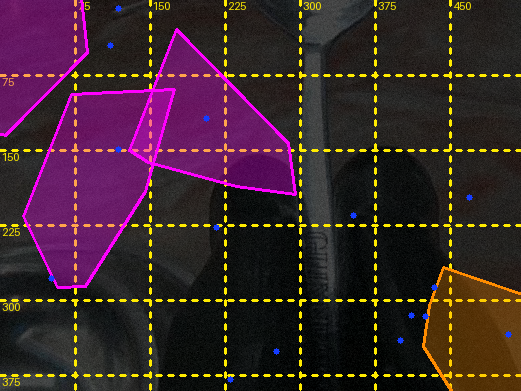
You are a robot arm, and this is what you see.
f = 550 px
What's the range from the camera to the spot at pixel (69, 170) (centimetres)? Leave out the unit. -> 37.7
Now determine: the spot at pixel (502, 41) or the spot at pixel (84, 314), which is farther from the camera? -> spot at pixel (502, 41)
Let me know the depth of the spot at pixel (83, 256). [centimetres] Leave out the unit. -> 24.1
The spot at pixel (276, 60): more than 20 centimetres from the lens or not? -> yes
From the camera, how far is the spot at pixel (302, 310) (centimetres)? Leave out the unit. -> 6.8
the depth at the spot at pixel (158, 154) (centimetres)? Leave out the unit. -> 37.8
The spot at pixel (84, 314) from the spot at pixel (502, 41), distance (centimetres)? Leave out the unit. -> 41.9
